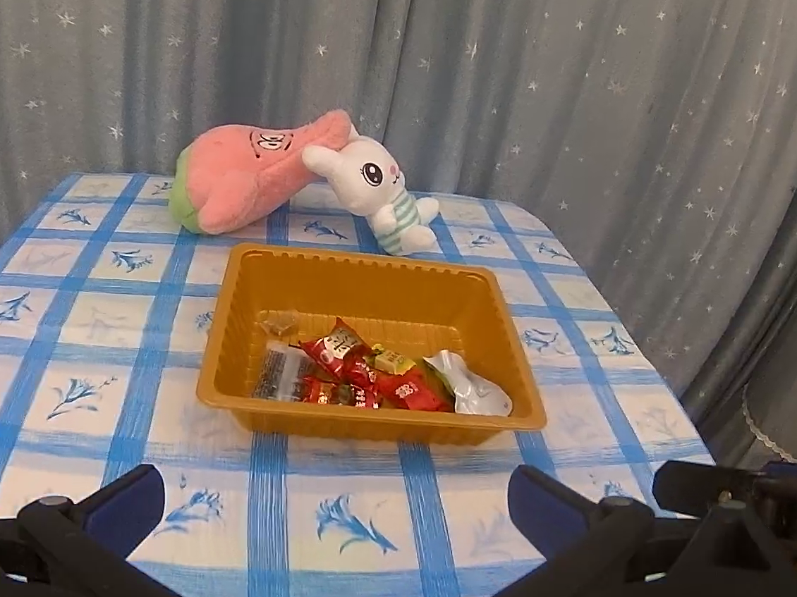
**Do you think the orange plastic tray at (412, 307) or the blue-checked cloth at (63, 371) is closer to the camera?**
blue-checked cloth

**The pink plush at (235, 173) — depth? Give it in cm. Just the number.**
58.7

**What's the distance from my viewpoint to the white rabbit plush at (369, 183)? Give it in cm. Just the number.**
59.0

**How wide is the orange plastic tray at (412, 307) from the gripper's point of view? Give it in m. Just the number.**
0.270

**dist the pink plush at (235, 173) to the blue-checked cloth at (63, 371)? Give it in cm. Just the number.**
30.0

